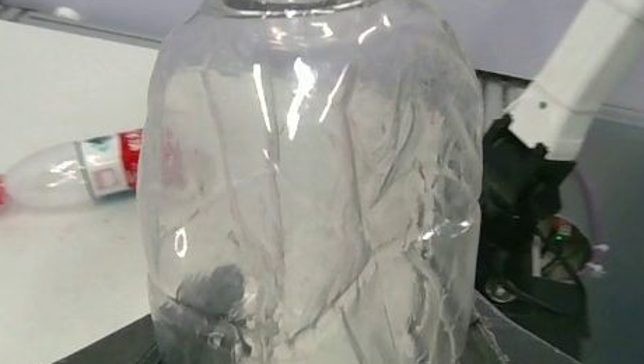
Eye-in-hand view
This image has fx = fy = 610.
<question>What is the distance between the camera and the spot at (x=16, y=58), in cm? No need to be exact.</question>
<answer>84 centimetres.</answer>
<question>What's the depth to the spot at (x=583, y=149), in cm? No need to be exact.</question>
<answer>78 centimetres.</answer>
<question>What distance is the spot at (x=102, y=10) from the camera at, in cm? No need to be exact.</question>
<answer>94 centimetres.</answer>
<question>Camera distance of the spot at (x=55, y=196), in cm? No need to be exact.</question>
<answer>64 centimetres.</answer>
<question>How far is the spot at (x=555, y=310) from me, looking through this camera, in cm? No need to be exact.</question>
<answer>59 centimetres.</answer>
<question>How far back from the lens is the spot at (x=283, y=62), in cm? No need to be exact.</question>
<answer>7 centimetres.</answer>
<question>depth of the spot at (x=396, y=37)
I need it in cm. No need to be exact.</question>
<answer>8 centimetres.</answer>
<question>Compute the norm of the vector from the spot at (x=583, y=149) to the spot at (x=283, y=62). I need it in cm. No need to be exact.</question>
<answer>79 centimetres.</answer>
